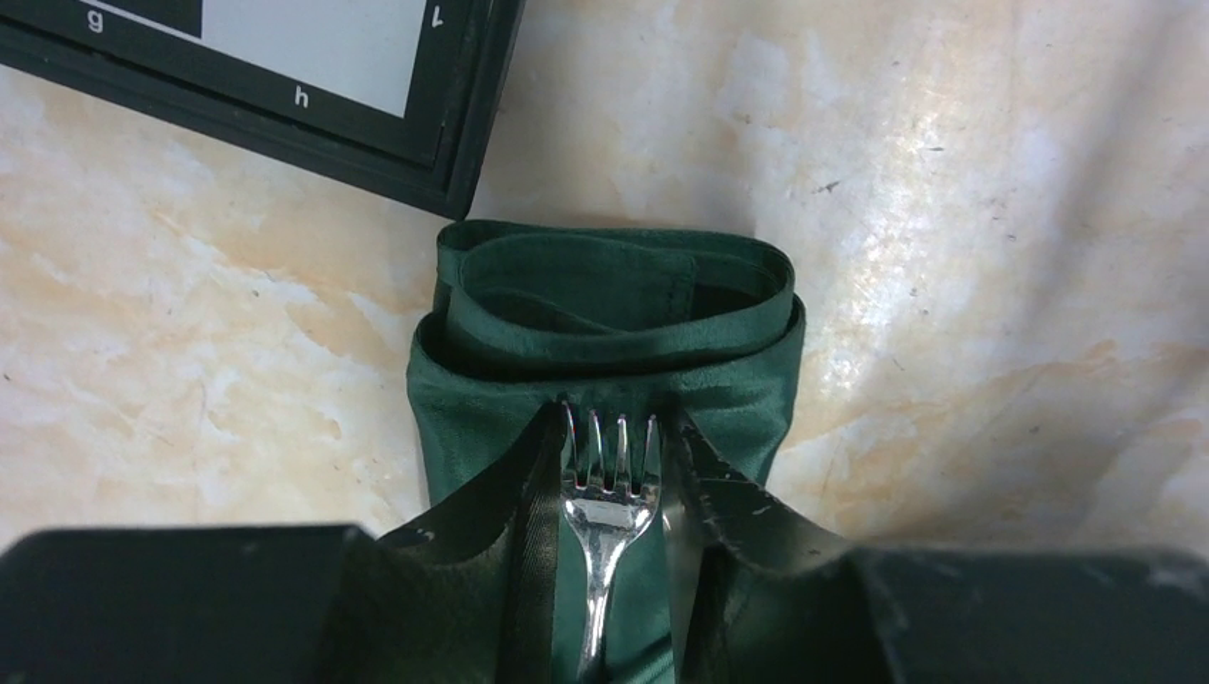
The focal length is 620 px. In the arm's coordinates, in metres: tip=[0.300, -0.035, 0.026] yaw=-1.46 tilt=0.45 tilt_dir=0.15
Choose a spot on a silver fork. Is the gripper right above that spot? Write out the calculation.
Silver fork: at (610, 506)
Spot straight below the gripper: (614, 421)
Offset right in the image ≈ -0.001 m
Offset up in the image ≈ -0.014 m
Image right, in the arm's axes = (cos(yaw), sin(yaw)) = (cos(-1.46), sin(-1.46)) = (0.111, -0.994)
Image up, in the arm's axes = (-sin(yaw), cos(yaw)) = (0.994, 0.111)
Move = offset right × image right + offset up × image up = -0.001 × (0.111, -0.994) + (-0.014) × (0.994, 0.111) = (-0.014, -0.001) m
Goal = tip + move = (0.300, -0.035) + (-0.014, -0.001) = (0.286, -0.036) m
Length of the move = √((-0.014)² + (-0.001)²) = 0.014 m
Lined up (within 0.02 m)? 0.014 < 0.02, so yes
